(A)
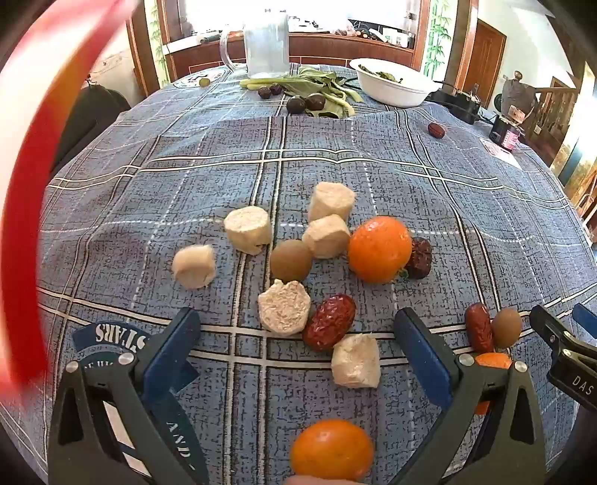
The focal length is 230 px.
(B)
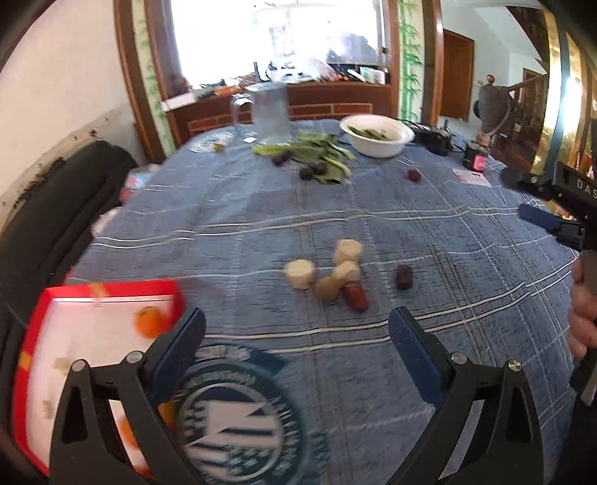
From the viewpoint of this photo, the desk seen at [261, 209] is 31.3 centimeters away.
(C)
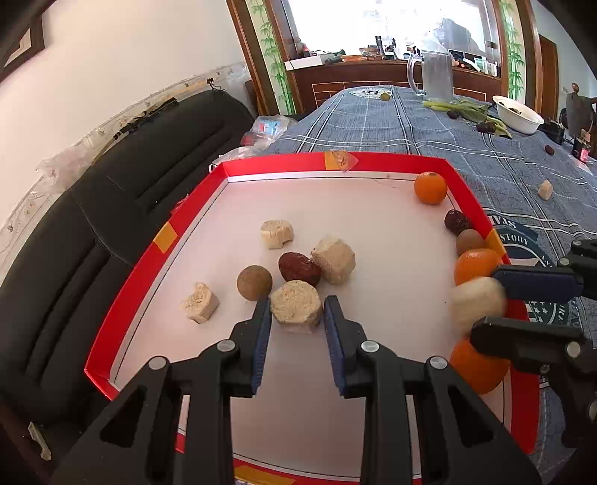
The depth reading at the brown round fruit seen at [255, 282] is 13.2 centimeters.
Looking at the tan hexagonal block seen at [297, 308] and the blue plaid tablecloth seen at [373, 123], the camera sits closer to the tan hexagonal block.
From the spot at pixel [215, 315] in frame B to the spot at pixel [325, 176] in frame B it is 27.2 centimeters.
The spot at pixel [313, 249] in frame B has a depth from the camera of 25.3 centimeters.
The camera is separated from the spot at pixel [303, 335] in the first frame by 9.7 centimeters.
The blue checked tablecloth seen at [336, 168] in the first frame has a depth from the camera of 18.0 centimeters.
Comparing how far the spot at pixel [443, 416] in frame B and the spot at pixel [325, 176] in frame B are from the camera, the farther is the spot at pixel [325, 176] in frame B.
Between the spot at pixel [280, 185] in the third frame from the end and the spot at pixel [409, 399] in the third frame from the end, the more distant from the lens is the spot at pixel [280, 185] in the third frame from the end.
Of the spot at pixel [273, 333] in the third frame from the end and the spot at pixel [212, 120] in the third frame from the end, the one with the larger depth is the spot at pixel [212, 120] in the third frame from the end.
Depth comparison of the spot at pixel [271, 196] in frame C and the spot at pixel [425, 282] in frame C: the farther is the spot at pixel [271, 196] in frame C.
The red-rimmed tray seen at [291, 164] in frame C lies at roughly 24.2 centimeters from the camera.
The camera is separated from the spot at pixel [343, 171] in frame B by 36.7 centimeters.
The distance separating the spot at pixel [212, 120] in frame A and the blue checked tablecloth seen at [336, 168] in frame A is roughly 18.1 centimeters.
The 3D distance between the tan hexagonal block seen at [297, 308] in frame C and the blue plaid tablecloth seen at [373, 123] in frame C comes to 37.7 centimeters.
